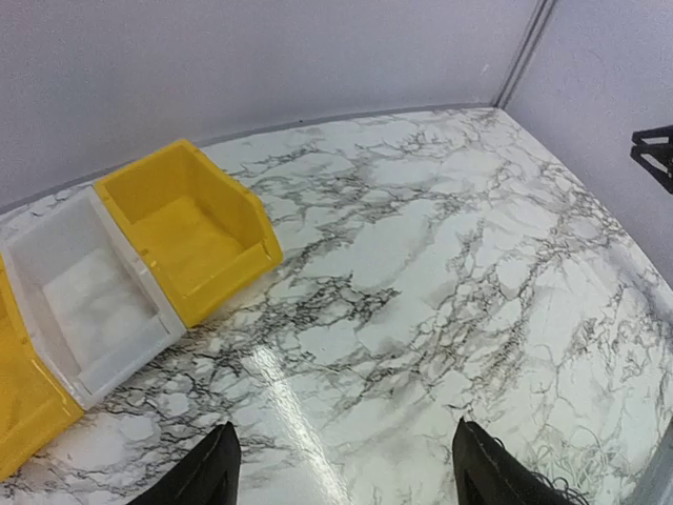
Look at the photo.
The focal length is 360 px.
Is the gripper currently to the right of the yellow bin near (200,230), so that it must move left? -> yep
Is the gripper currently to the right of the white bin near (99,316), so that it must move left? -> yep
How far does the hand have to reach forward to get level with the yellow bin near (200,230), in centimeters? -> Looking down the gripper's axis, the fingertips are behind the yellow bin near (200,230) by 29.9 cm.
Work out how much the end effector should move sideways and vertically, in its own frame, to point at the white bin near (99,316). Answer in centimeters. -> Aligning the claw with the white bin near (99,316) in the gripper's own frame takes 25.0 cm to the left and 9.0 cm down.
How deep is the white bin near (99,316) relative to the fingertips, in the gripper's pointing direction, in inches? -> The approach-axis offset between the TCP and the white bin near (99,316) is 7.3 in.
